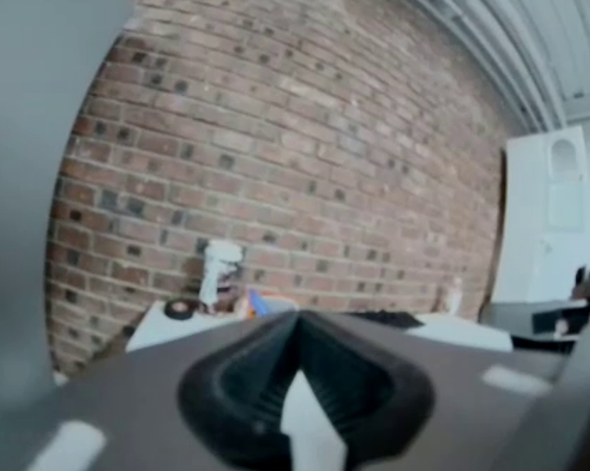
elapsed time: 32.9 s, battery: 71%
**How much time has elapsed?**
The elapsed time is 32.9 s.

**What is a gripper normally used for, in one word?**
Grasping

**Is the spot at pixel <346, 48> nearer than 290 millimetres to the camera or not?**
no

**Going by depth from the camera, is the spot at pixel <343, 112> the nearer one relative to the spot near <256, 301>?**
no

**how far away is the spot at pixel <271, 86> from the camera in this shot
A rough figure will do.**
536 millimetres

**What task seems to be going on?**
Unclear; no object is visibly being handled

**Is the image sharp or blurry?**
Rather blurry

